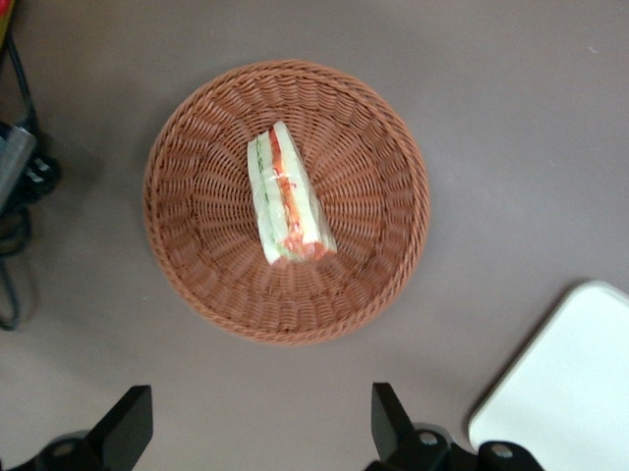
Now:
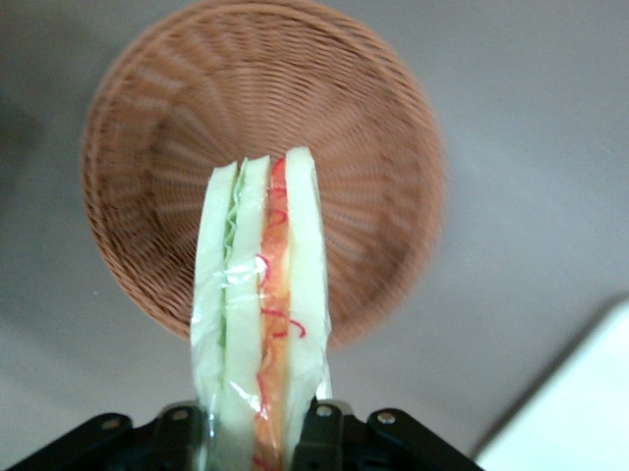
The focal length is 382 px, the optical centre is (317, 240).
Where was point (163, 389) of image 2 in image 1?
[202, 378]
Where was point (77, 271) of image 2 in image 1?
[130, 280]
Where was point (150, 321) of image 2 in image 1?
[192, 320]
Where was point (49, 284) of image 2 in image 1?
[107, 292]
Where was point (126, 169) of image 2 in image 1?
[176, 195]
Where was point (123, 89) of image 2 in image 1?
[177, 134]
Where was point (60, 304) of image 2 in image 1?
[115, 309]
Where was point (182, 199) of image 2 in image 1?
[218, 217]
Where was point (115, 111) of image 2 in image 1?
[170, 150]
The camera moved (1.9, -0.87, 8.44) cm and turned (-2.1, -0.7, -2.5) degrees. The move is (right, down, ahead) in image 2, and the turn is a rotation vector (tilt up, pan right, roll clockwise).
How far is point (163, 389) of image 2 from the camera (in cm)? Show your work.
Match in image 1: (202, 378)
Lens distortion: small
Without the rotation = (202, 378) rotated by (2.1, 0.7, 2.5) degrees = (203, 357)
Shift in x = 203 - 163 = 40 px
Pixels from centre = 203 - 317 = -114 px
Depth = (focal length · move right - pixels from centre · move ahead) / shift = (382 · 1.9 - (-114) · 8.44) / 40 = (725.8 - (-962.16)) / 40 = 1687.96 / 40 = 42.2 cm
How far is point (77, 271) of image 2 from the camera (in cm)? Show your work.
Match in image 1: (130, 280)
Lens distortion: small
Without the rotation = (130, 280) rotated by (2.1, 0.7, 2.5) degrees = (135, 258)
Shift in x = 135 - 77 = 58 px
Pixels from centre = 135 - 317 = -182 px
Depth = (focal length · move right - pixels from centre · move ahead) / shift = (382 · 1.9 - (-182) · 8.44) / 58 = (725.8 - (-1536.08)) / 58 = 2261.88 / 58 = 39.0 cm
